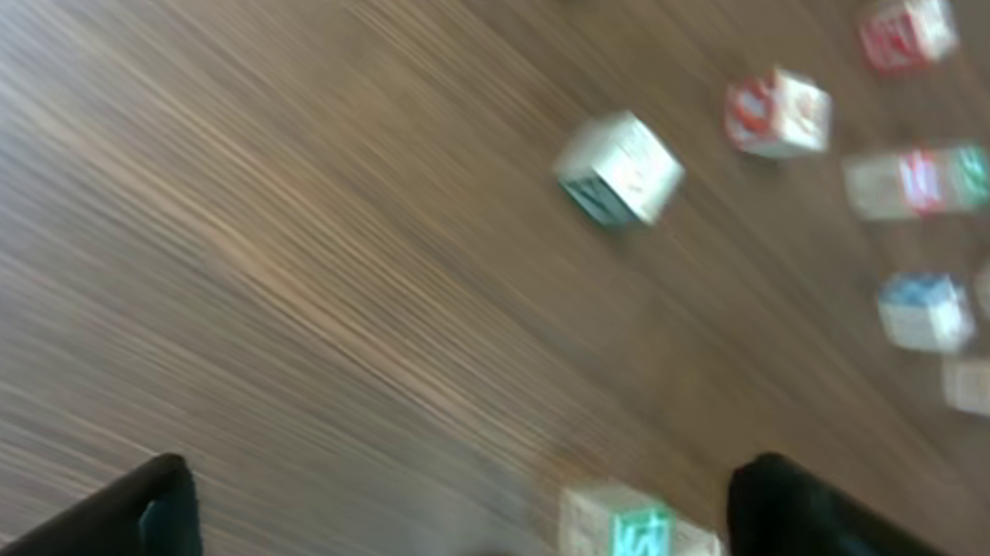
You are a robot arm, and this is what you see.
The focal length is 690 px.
Input: I want to know how far the cream cube @ (622,173) is from the camera. I need it in cm. Format: JSON
Output: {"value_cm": 26.4}
Input: If I'm looking through this camera, how far away is the green-and-white cube @ (616,523), in cm? Format: JSON
Output: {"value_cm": 26.2}
Input: the cream cube @ (622,173), width
I need it in cm. Format: JSON
Output: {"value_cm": 4.8}
